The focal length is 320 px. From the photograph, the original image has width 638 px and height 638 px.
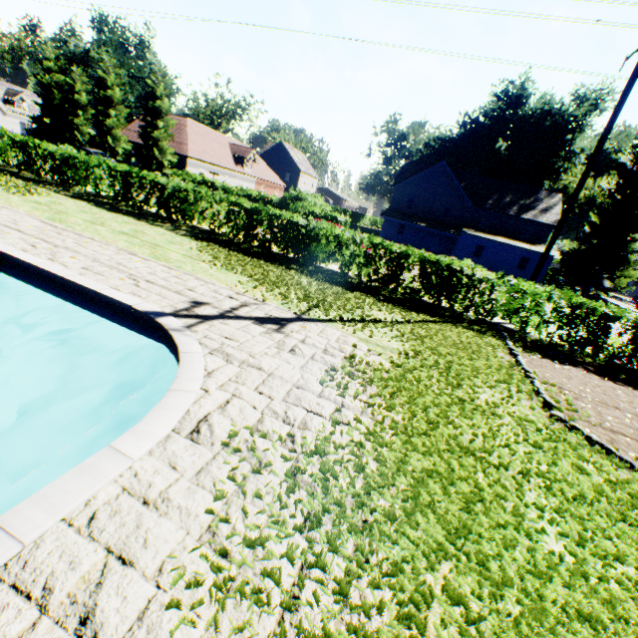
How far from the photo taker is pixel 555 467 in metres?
4.28

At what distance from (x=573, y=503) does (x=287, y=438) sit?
11.3 ft

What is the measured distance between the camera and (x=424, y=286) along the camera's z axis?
11117 mm

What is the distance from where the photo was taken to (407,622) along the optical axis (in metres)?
2.19

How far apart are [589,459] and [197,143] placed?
45.3m

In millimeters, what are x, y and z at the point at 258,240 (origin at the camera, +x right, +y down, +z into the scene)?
(-2402, -3116, 12703)

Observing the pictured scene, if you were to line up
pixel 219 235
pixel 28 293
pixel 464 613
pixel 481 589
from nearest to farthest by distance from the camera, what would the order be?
pixel 464 613
pixel 481 589
pixel 28 293
pixel 219 235

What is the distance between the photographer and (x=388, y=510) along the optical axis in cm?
300

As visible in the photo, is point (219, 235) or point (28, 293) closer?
point (28, 293)

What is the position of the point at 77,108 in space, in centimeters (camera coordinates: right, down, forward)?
(-2678, -2336, 3534)

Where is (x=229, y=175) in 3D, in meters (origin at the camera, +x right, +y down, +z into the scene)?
(-12.11, -19.41, 43.28)

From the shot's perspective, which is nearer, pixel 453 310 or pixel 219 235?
pixel 453 310

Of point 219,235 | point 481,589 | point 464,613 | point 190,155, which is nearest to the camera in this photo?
point 464,613

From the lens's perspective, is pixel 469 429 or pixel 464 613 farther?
pixel 469 429

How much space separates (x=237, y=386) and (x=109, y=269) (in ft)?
16.1

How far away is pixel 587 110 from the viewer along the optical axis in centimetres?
4419

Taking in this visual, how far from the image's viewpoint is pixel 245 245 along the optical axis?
1339 centimetres

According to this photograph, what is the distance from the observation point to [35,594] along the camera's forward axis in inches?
74.0

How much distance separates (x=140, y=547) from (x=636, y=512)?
540 cm

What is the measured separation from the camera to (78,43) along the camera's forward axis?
3684 centimetres

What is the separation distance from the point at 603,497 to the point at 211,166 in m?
44.6

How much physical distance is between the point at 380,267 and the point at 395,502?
30.6 ft

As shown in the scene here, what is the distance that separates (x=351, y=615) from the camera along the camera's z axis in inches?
85.9
